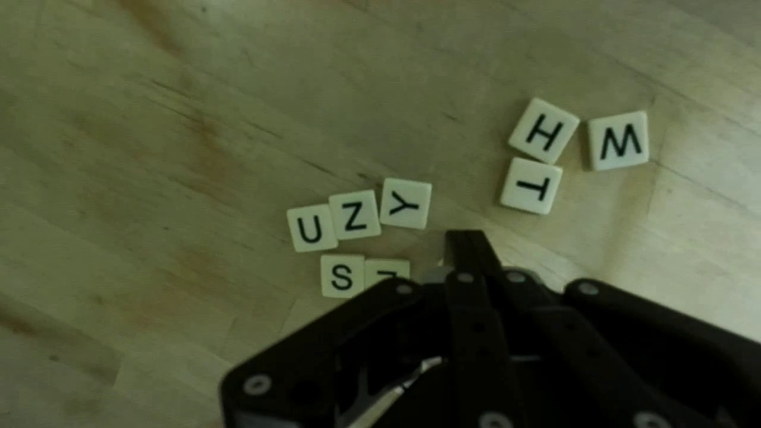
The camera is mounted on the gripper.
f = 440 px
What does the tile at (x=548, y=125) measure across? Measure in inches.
0.7 inches
